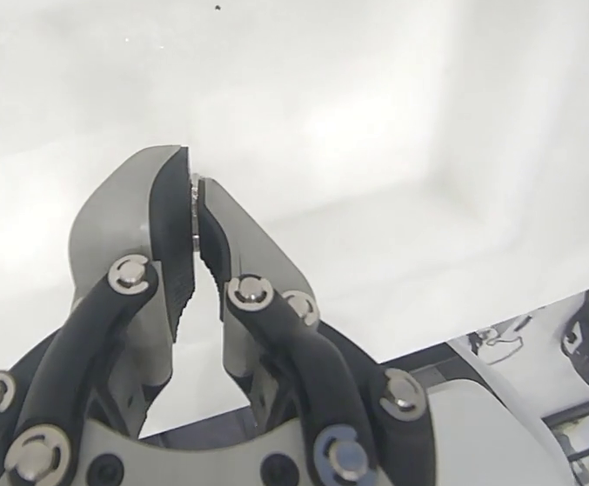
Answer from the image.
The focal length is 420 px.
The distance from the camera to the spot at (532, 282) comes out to 0.361 m.
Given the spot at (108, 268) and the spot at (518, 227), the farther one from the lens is the spot at (518, 227).
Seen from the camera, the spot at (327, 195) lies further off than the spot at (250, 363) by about 0.103 m.
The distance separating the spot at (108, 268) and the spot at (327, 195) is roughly 0.118 m.
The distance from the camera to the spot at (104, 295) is 0.084 m.
